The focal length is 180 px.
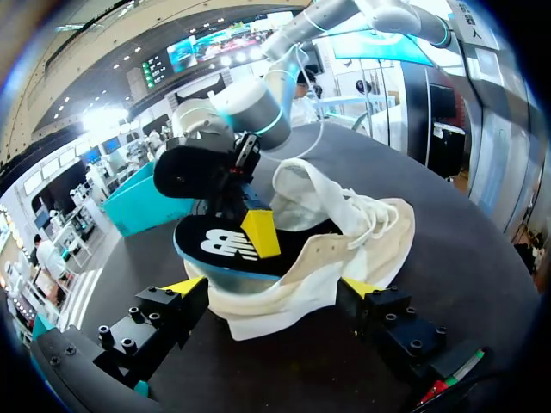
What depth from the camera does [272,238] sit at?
14.9cm

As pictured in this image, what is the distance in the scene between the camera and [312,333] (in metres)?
0.164

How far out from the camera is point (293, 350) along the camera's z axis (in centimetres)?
15.3

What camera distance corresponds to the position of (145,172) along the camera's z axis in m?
0.652

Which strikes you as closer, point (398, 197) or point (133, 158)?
point (398, 197)

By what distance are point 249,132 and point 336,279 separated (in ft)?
0.532

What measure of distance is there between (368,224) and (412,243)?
0.424 feet

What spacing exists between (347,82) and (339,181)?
4.318 metres

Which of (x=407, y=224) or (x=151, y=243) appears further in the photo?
(x=151, y=243)

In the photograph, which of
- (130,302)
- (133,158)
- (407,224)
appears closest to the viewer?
(407,224)

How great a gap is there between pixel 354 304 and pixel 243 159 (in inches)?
6.30

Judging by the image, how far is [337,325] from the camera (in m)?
0.163

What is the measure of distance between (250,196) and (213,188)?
50 mm

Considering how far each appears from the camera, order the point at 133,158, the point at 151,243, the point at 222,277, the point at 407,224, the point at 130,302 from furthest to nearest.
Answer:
the point at 133,158 > the point at 151,243 > the point at 130,302 > the point at 407,224 > the point at 222,277

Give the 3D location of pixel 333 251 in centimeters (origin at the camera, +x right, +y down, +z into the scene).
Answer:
(5.0, 3.4, 14.3)

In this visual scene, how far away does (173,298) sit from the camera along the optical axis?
65mm

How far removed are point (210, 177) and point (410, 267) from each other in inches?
10.86

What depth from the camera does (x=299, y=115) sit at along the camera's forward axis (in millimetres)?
1250

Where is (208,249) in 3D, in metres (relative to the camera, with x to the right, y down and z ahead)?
(-0.047, 0.029, 0.125)

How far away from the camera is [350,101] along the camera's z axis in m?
1.723

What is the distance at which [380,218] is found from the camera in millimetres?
166

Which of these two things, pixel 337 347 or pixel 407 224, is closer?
pixel 337 347

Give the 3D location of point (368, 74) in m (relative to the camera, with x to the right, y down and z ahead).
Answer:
(1.886, -2.726, 2.504)
